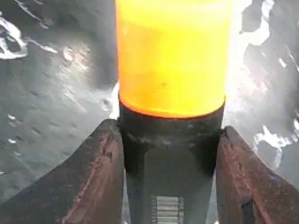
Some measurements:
Out of the orange cap seen at (173,40) and point (268,54), which one is the farther away?
point (268,54)
From where the camera stands, is point (91,99) or point (145,34) closer?
point (145,34)
I'm checking: point (59,154) further than 100 mm from the camera? (Y/N)
Y.
Distance between the orange cap seen at (173,40) and point (91,99) please
Report lengths in mm. A rough figure will do. Leave out the unit.
132
For point (284,147) and point (77,5), which is farther from the camera?
point (284,147)
